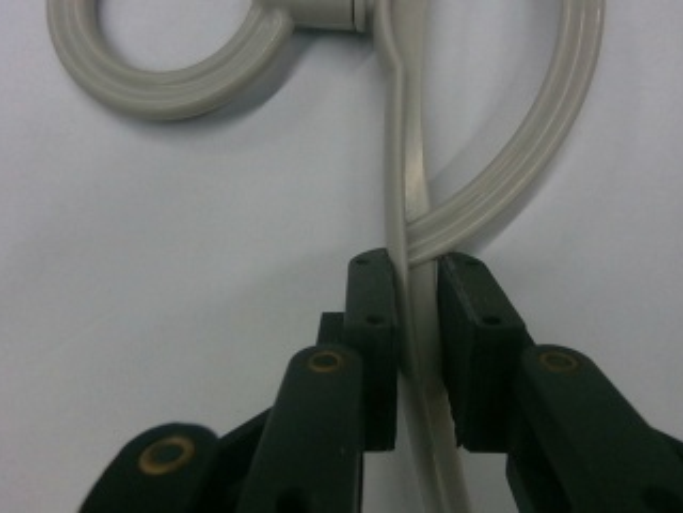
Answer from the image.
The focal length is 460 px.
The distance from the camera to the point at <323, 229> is 4.9 inches.
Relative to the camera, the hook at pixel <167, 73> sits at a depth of 5.0 inches.
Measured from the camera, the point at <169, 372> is 5.1 inches away.
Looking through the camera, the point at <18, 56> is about 5.7 inches away.
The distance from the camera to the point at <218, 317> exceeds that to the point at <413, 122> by 1.3 inches.
